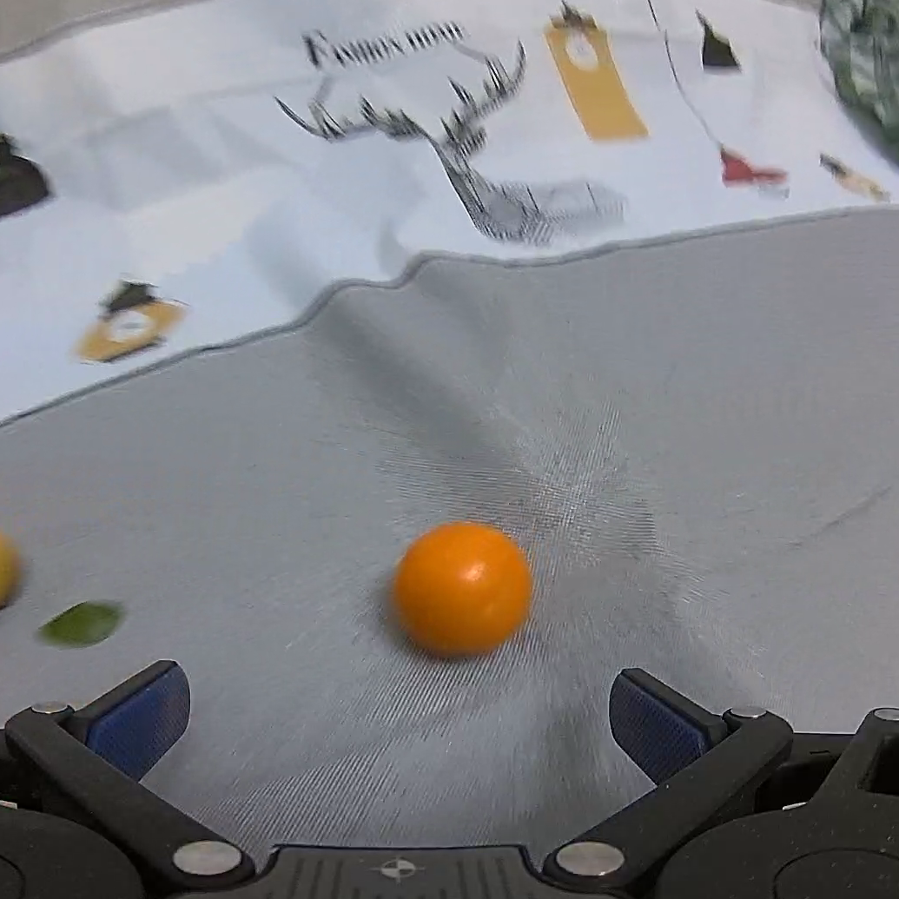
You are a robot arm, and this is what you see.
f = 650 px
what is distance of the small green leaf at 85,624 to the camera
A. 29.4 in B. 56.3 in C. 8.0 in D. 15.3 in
C
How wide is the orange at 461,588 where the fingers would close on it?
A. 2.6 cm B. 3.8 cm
B
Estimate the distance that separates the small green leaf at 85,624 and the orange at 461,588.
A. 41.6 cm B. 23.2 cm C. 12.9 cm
C
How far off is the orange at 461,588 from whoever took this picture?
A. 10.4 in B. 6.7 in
B
